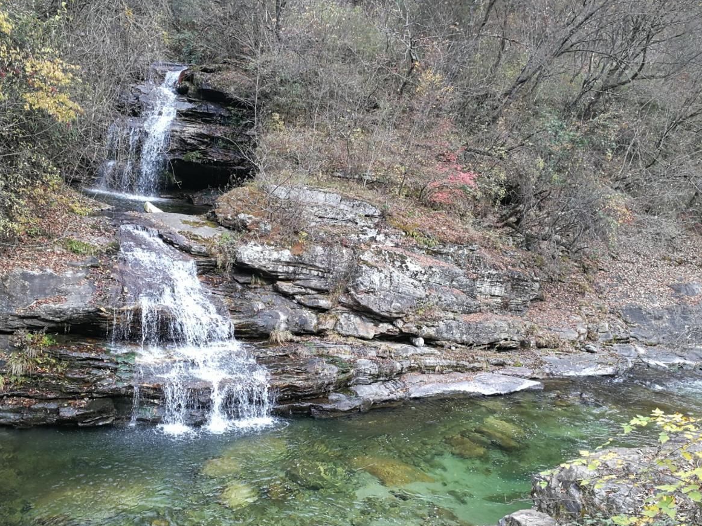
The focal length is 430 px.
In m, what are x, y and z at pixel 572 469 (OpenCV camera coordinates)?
(2.67, 2.50, 5.09)

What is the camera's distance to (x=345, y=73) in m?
15.0

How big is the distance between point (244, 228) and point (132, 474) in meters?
6.10

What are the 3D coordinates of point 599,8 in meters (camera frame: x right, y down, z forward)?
(7.90, -8.09, 13.64)

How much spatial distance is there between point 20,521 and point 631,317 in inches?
611

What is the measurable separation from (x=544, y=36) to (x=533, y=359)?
434 inches

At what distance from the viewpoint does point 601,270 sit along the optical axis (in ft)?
50.2

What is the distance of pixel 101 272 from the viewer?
8793 millimetres

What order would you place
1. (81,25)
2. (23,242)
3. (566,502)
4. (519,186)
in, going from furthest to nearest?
(519,186) > (81,25) > (23,242) > (566,502)

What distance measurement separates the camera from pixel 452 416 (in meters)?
8.83

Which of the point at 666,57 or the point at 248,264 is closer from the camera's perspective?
the point at 248,264

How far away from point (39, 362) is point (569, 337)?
12.6 m

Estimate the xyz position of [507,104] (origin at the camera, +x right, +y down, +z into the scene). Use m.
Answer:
(5.76, -5.80, 15.80)

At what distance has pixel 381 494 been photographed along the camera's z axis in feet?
20.7

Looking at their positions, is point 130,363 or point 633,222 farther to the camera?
point 633,222

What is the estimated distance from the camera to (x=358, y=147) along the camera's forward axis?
14.1 metres

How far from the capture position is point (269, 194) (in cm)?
1162

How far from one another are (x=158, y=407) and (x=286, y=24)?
1386cm

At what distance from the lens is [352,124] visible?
13949 mm

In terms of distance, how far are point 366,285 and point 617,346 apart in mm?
7967

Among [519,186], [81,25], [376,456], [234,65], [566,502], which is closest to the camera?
[566,502]

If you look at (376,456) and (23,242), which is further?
(23,242)

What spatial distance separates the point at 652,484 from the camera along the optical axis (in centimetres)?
364
